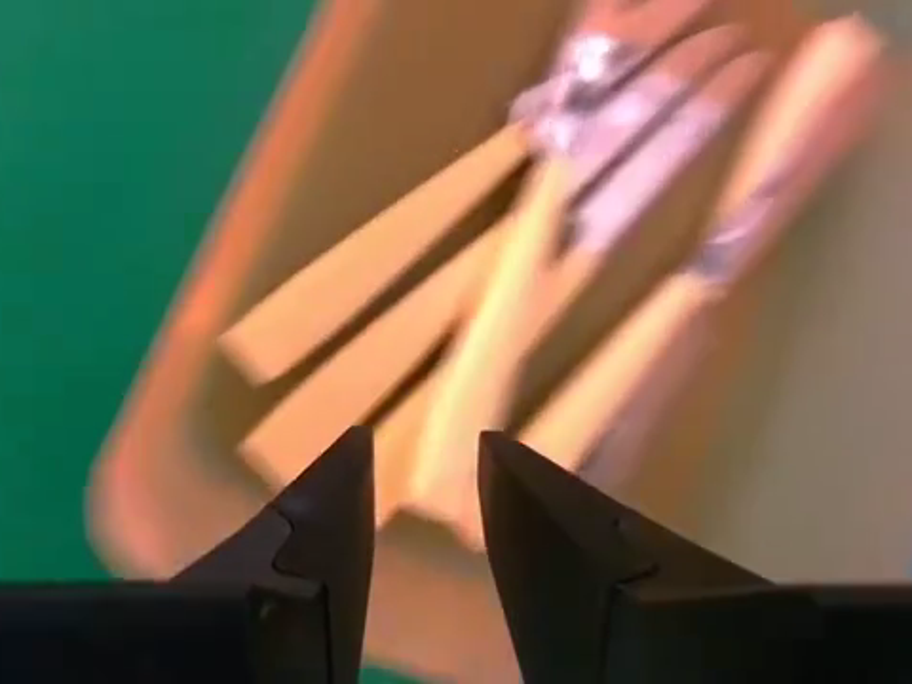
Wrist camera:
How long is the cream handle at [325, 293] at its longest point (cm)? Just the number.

11.4

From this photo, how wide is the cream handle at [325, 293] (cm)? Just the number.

1.8

